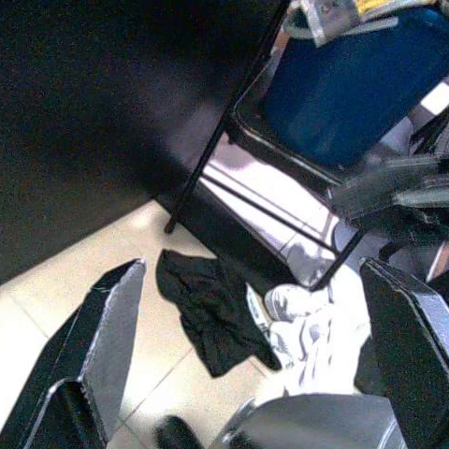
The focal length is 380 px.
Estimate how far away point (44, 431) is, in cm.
6.4
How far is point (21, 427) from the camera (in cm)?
6.2
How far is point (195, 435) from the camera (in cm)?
69.8
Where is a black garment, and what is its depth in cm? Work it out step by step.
Location: (206, 290)
Edge pixels: (185, 331), (245, 295)
Span in pixels = √((245 − 185)² + (331 − 295)²) = 70 px
Real span ≈ 16.3 cm
Distance from the camera = focal length × real span ÷ span in pixels = 380 × 16.3 ÷ 70 = 88.5 cm
